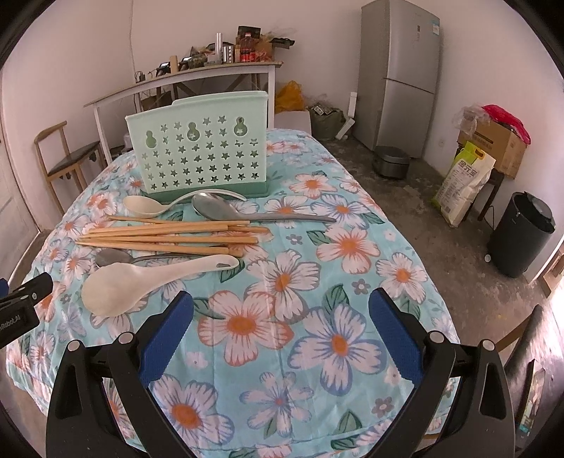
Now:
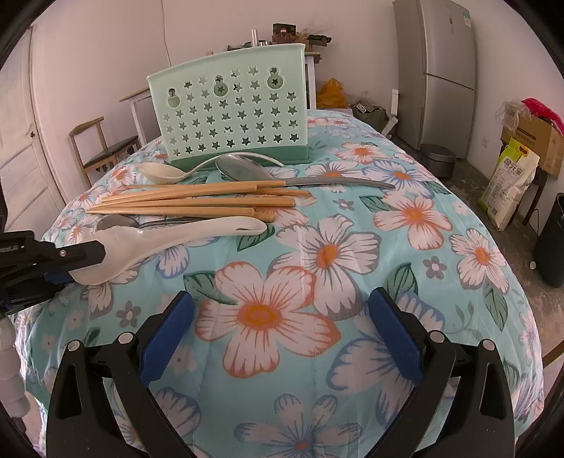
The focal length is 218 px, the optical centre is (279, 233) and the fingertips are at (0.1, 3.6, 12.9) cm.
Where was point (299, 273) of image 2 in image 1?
[264, 296]
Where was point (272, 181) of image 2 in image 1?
[239, 221]
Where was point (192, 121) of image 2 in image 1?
[167, 160]
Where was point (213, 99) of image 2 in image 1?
[186, 143]
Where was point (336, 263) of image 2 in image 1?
[288, 286]
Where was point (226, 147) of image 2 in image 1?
[197, 183]
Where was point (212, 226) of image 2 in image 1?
[199, 263]
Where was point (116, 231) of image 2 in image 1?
[118, 268]
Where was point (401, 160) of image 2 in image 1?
[345, 191]
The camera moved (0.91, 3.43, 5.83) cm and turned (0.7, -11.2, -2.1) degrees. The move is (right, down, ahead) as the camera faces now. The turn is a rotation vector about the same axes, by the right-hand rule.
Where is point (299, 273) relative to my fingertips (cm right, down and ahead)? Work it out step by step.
In image 1: (264, 296)
Lens distortion: too large to triangulate
Depth by eye ≈ 12.0 cm
Right of the camera = (x - centre x) * depth / focal length = (299 - 279) * 12.0 / 218 = 1.1 cm
Down from the camera = (y - centre y) * depth / focal length = (273 - 233) * 12.0 / 218 = 2.2 cm
From the fingertips = (right, down, depth) - fingertips = (1.1, 2.2, 12.0) - (0.1, 3.6, 12.9) = (1.0, -1.4, -0.9) cm
If I closed now, would that point be between the fingertips? maybe
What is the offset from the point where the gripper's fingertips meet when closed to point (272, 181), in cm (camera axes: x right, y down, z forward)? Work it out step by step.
In image 1: (239, 221)
Lens distortion: small
Without the rotation = (239, 221) rotated by (-0.7, 11.2, 2.1) degrees = (282, 223)
Parallax in y = 223 - 181 = 42 px
Pixels from centre = 223 - 233 = -10 px
Depth = (focal length * move down - pixels from centre * move ahead) / parallax = (218 * 3.43 - (-10) * 5.83) / 42 = (747.74 - (-58.3)) / 42 = 806.04 / 42 = 19.2 cm
Right of the camera = (x - centre x) * depth / focal length = (272 - 279) * 19.2 / 218 = -0.6 cm
Down from the camera = (y - centre y) * depth / focal length = (181 - 233) * 19.2 / 218 = -4.6 cm
From the fingertips = (right, down, depth) - fingertips = (-0.6, -4.6, 19.2) - (0.1, 3.6, 12.9) = (-0.7, -8.2, 6.3) cm
If I closed now, would that point be between the fingertips? no
